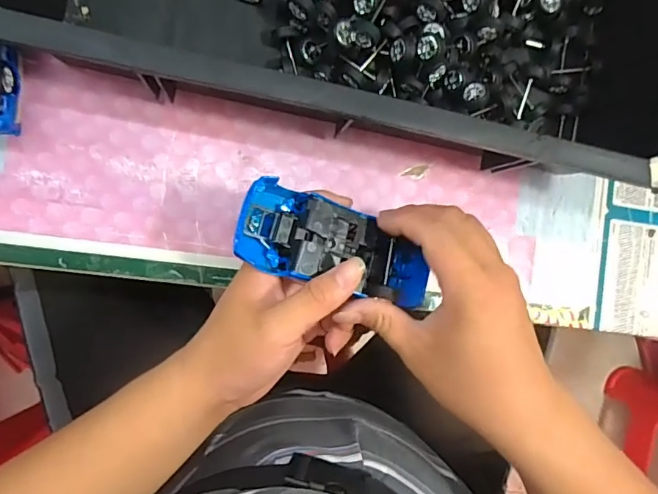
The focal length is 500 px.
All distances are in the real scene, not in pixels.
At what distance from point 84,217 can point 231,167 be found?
0.11 meters

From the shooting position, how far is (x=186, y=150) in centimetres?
37.8

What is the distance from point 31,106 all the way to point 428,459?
405 millimetres

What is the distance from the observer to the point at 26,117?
0.36 m

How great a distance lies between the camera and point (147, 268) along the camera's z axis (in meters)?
0.37

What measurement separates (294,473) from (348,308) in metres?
0.12

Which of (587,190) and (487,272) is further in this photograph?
(587,190)

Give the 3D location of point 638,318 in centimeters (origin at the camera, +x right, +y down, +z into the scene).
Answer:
(26.9, 6.2, 43.2)

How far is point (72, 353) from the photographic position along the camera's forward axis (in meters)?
0.47

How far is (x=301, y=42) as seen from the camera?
38.0 centimetres

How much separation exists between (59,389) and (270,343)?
303 millimetres

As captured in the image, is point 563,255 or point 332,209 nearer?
point 332,209

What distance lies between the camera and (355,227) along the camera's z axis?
1.035 ft

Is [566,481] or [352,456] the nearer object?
[566,481]

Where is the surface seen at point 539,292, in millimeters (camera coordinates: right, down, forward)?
(178, 38, 422)

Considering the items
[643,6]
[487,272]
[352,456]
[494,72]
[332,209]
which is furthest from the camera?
[643,6]

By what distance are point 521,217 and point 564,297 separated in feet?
0.26

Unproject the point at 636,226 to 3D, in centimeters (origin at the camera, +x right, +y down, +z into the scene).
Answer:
(26.8, -1.8, 43.5)

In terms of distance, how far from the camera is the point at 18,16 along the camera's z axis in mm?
283

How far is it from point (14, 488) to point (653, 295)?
0.50 m

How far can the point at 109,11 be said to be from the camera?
369mm

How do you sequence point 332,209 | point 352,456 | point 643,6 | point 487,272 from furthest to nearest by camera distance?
point 643,6 > point 352,456 > point 332,209 > point 487,272

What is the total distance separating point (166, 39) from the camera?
1.223 ft
